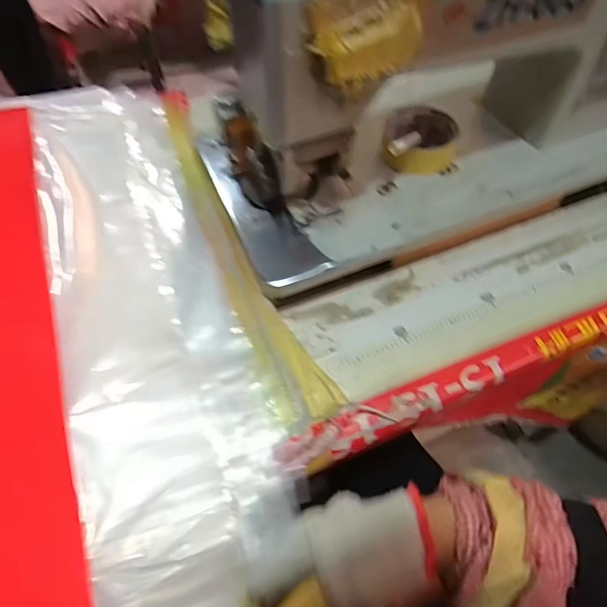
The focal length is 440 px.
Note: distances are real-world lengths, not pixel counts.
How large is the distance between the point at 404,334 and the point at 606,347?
439 millimetres

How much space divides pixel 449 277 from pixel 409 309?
63 millimetres

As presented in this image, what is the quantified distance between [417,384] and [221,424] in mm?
171

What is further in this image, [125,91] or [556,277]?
[125,91]

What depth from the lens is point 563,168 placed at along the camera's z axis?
0.470 meters

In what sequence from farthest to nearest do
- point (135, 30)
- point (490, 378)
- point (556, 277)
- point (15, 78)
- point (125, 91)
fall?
point (135, 30)
point (15, 78)
point (125, 91)
point (556, 277)
point (490, 378)

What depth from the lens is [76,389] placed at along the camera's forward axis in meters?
0.315

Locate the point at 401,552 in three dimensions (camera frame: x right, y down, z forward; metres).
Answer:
(0.053, 0.135, 0.237)

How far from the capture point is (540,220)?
51.8cm

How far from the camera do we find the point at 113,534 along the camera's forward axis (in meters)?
0.271

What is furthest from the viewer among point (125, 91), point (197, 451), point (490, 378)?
point (125, 91)

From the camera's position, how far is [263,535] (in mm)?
310

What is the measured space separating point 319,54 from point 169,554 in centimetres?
34.1

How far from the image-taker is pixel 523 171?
0.483 metres

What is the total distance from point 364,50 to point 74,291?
0.972 feet

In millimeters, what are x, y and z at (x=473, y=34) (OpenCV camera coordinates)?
(133, -211, 343)

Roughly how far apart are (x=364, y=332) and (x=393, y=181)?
165 mm

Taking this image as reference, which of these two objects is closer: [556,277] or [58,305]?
[58,305]

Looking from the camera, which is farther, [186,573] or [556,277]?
[556,277]

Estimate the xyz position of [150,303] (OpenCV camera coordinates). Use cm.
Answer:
(-13.5, 0.0, 38.3)

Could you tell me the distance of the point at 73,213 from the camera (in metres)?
0.432

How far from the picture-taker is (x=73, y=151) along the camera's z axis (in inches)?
17.76

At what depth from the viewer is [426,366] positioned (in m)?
0.402
